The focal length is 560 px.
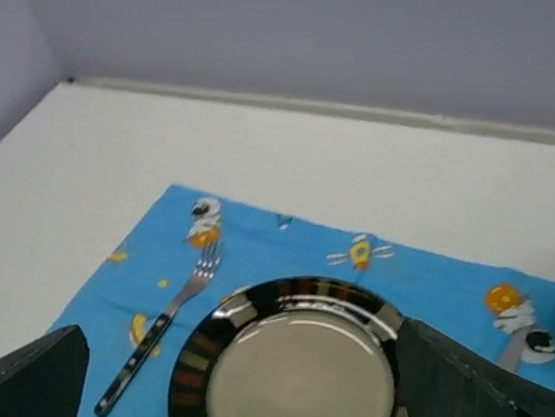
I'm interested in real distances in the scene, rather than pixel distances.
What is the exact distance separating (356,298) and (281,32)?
1.250 feet

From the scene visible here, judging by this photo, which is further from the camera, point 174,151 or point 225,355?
point 174,151

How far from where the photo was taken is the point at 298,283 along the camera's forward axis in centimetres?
53.5

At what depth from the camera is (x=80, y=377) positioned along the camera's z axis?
0.456ft

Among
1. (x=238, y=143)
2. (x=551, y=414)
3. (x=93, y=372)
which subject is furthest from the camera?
(x=238, y=143)

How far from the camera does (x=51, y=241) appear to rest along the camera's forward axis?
0.662m

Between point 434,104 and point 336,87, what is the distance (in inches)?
5.04

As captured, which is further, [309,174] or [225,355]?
[309,174]

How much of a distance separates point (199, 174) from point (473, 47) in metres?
0.347

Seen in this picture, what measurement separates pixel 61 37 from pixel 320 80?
0.434 meters

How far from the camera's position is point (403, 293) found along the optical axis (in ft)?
1.746

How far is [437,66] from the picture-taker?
678 mm

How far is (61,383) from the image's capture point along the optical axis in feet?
0.413

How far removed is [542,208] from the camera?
23.03 inches

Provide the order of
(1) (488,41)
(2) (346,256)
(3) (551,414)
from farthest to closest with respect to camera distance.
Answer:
(1) (488,41) > (2) (346,256) > (3) (551,414)

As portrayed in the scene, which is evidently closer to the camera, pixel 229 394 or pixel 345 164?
pixel 229 394

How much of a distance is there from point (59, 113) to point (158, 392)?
53.9 centimetres

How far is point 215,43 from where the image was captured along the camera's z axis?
789 millimetres

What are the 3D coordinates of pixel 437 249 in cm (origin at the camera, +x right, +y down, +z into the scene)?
(16.0, 4.2, 56.6)

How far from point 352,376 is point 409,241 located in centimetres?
17.0

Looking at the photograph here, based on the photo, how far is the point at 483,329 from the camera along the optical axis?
0.492 m

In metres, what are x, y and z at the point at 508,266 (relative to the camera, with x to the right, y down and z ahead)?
(0.220, 0.056, 0.537)

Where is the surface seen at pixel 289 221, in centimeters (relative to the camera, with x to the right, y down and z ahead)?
(1.3, 1.5, 62.5)
